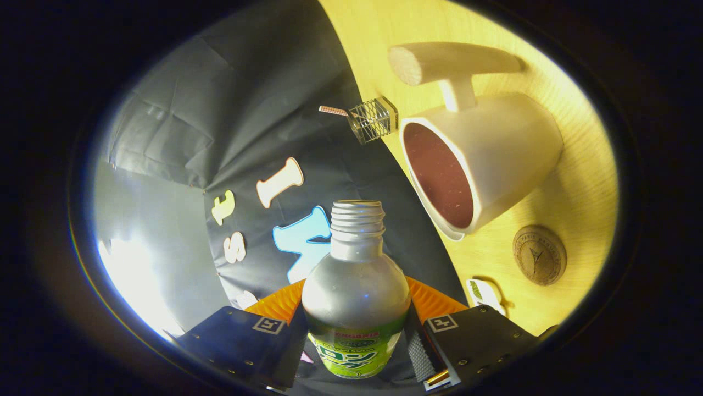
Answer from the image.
**Question:** What is the depth value of the spot at pixel (251,118)?
1: 1.418 metres 2: 2.881 metres 3: 0.698 metres
**Answer:** 3

**Question:** The uncapped aluminium bottle located at (356,291) and the spot at pixel (398,108): which of them is farther from the lens?
1: the uncapped aluminium bottle located at (356,291) 2: the spot at pixel (398,108)
**Answer:** 2

**Question:** does the spot at pixel (367,264) exceed 0.04 metres in distance from the camera
1: No 2: Yes
**Answer:** 2

**Question:** the depth at the spot at pixel (334,143)?
1: 0.169 metres 2: 0.750 metres 3: 0.456 metres 4: 0.277 metres
**Answer:** 2

**Question:** If you measured straight from the uncapped aluminium bottle located at (356,291) to the spot at pixel (367,264) with a ruler, what would you get?
**Answer:** 0.018 metres.

**Question:** How far does the camera sit from the spot at pixel (436,179)?
1: 0.105 metres 2: 0.054 metres
**Answer:** 1

